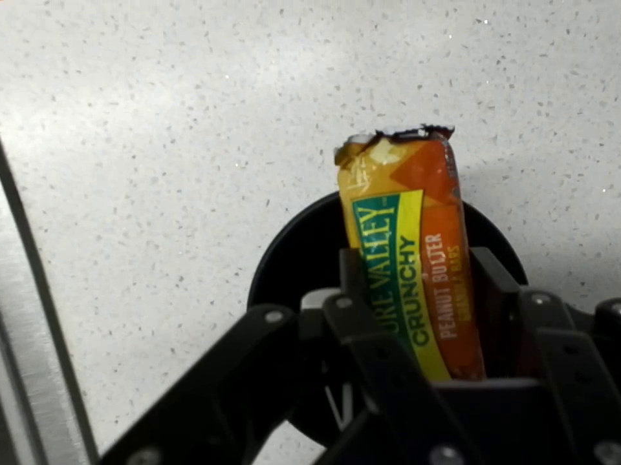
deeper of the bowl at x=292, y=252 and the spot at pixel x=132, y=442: The bowl at x=292, y=252
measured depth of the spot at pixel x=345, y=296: 13.0 centimetres
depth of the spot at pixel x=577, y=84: 24.6 centimetres
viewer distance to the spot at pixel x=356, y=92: 25.3 centimetres
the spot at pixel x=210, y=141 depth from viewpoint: 26.0 centimetres
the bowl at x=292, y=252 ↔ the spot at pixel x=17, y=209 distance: 16.9 centimetres
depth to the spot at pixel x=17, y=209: 27.0 centimetres
